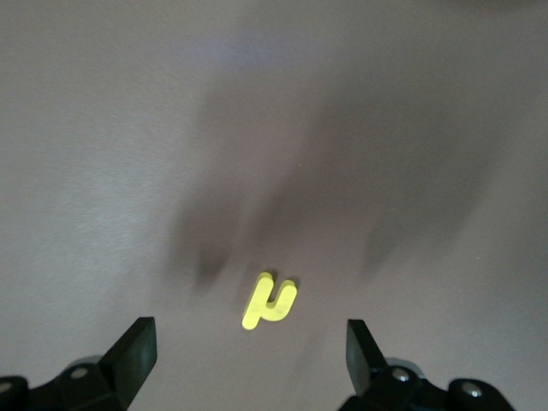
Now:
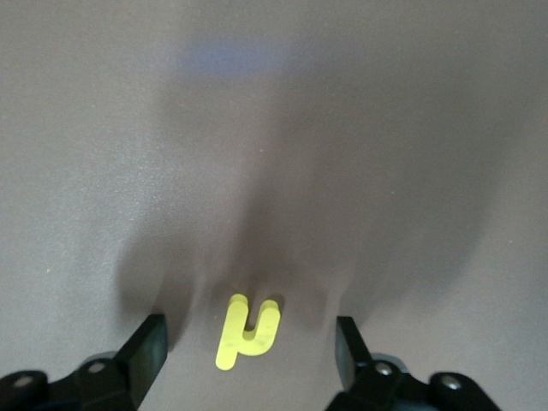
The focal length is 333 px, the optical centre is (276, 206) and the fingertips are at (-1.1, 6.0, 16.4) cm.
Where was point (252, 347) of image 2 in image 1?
[271, 314]
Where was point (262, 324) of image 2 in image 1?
[282, 297]
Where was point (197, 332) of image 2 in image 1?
[229, 299]
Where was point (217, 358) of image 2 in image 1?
[244, 319]
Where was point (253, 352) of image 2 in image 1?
[272, 318]
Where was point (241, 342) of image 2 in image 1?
[264, 309]
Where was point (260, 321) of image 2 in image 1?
[281, 295]
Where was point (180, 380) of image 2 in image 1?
[210, 334]
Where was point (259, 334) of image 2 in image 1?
[279, 305]
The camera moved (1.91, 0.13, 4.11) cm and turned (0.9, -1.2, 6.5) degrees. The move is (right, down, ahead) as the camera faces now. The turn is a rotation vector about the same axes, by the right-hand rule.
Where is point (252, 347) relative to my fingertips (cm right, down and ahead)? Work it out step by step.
In image 1: (271, 314)
Lens distortion: small
Without the rotation = (271, 314) rotated by (-0.9, 1.2, -6.5) degrees = (291, 319)
Parallax in x = 291 − 252 = 39 px
Pixels from centre = 291 − 276 = 15 px
Depth = (focal length × move right − pixels from centre × move ahead) ÷ parallax = (333 × 1.91 − 15 × 4.11) ÷ 39 = (636.03 − 61.65) ÷ 39 = 574.38 ÷ 39 = 14.7 cm
Right of the camera = (x − centre x) × depth ÷ focal length = (252 − 276) × 14.7 ÷ 333 = -1.1 cm
Down from the camera = (y − centre y) × depth ÷ focal length = (347 − 206) × 14.7 ÷ 333 = 6.2 cm
Offset = (right, down, depth) − fingertips = (-1.1, 6.2, 14.7) − (-1.1, 6.0, 16.4) = (0.0, 0.2, -1.7) cm
Between the fingers? yes
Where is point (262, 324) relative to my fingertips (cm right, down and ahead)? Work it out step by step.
In image 1: (282, 297)
Lens distortion: small
Without the rotation = (282, 297) rotated by (-0.9, 1.2, -6.5) degrees = (300, 301)
Parallax in x = 300 − 262 = 38 px
Pixels from centre = 300 − 276 = 24 px
Depth = (focal length × move right − pixels from centre × move ahead) ÷ parallax = (333 × 1.91 − 24 × 4.11) ÷ 38 = (636.03 − 98.64) ÷ 38 = 537.39 ÷ 38 = 14.1 cm
Right of the camera = (x − centre x) × depth ÷ focal length = (262 − 276) × 14.1 ÷ 333 = -0.6 cm
Down from the camera = (y − centre y) × depth ÷ focal length = (324 − 206) × 14.1 ÷ 333 = 5.0 cm
Offset = (right, down, depth) − fingertips = (-0.6, 5.0, 14.1) − (-1.1, 6.0, 16.4) = (0.5, -1.0, -2.3) cm
Between the fingers? maybe
